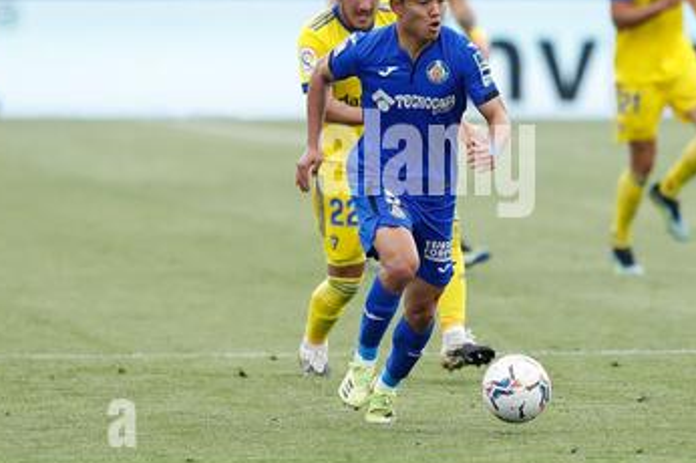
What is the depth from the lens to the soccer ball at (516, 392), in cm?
867.2
